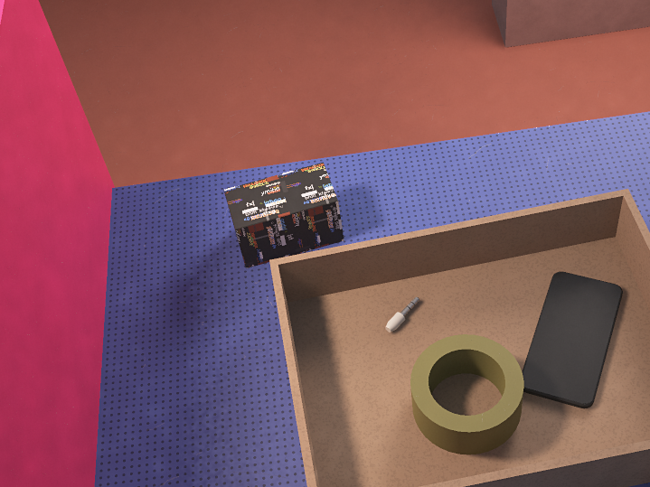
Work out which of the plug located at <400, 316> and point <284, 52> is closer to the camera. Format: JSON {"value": "plug located at <400, 316>"}
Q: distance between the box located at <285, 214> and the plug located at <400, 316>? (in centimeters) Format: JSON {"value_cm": 17.3}
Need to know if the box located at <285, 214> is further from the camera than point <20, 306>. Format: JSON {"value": true}
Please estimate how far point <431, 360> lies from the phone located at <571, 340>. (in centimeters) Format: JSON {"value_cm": 16.0}
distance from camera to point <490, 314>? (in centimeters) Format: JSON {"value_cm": 110.0}
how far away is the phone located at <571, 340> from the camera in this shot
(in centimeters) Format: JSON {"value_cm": 105.9}
